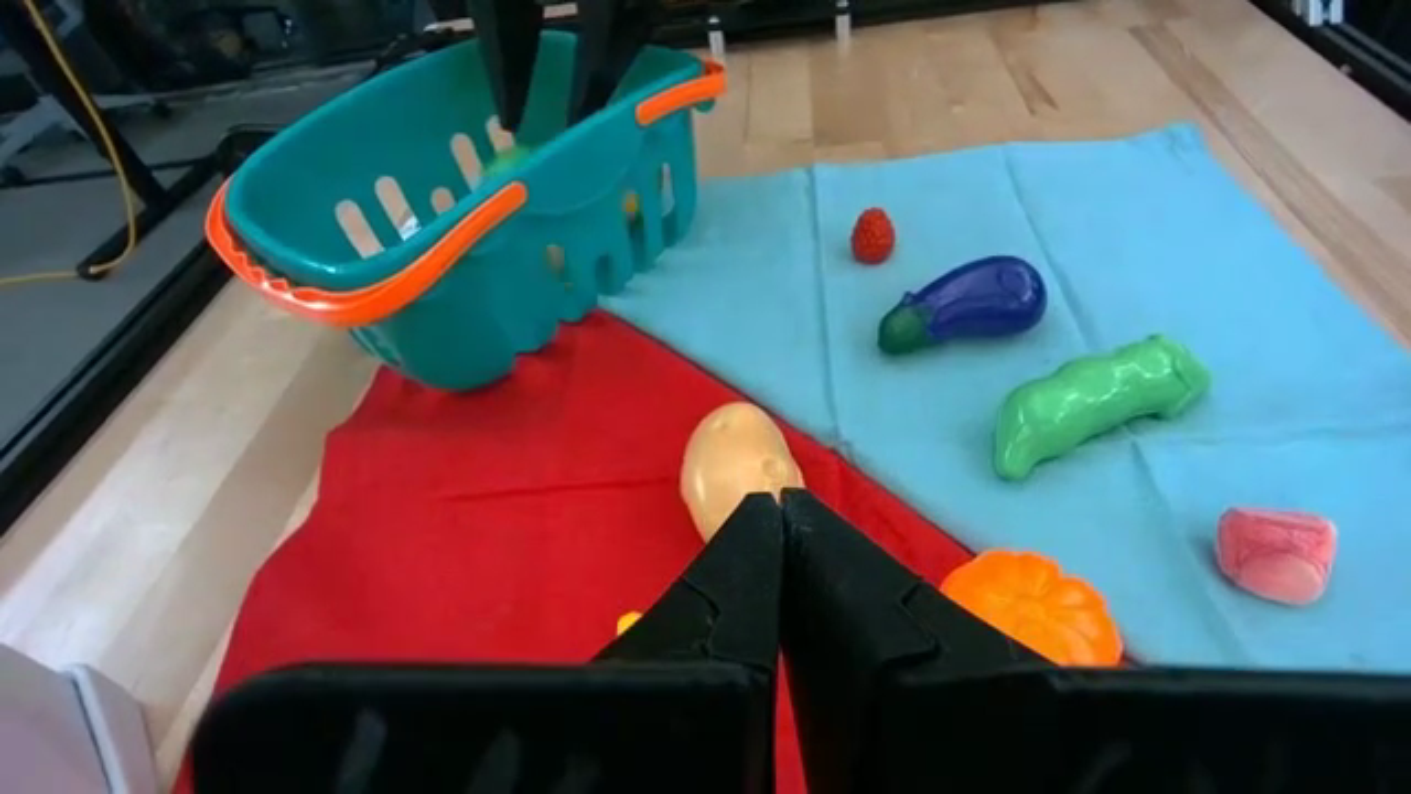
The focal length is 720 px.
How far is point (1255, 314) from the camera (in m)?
0.30
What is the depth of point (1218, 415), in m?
0.27
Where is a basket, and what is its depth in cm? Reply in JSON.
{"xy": [444, 221], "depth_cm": 26.5}
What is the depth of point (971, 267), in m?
0.31
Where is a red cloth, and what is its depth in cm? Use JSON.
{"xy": [486, 519], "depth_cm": 28.4}
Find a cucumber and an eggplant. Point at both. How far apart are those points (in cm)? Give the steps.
Cucumber: at (1099, 398), depth ≈ 25.8 cm
Eggplant: at (971, 303), depth ≈ 30.5 cm
Offset across the image ≈ 5.1 cm
Depth offset = 30.5 - 25.8 = 4.7 cm
Straight-line distance = sqrt(offset across the image^2 + depth offset^2) = sqrt(5.1^2 + 4.7^2) = 6.9 cm
